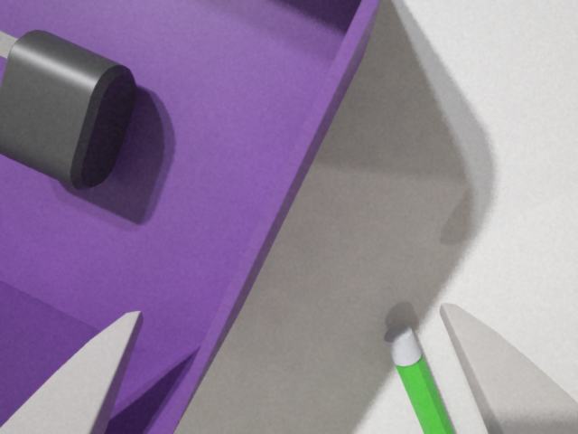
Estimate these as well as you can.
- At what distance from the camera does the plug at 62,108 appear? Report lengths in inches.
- around 4.2 inches
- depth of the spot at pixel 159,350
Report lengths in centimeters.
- around 14.3 centimeters
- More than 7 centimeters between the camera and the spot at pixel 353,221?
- yes
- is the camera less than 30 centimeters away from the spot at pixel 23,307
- yes
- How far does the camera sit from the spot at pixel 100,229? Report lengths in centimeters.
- around 13.6 centimeters
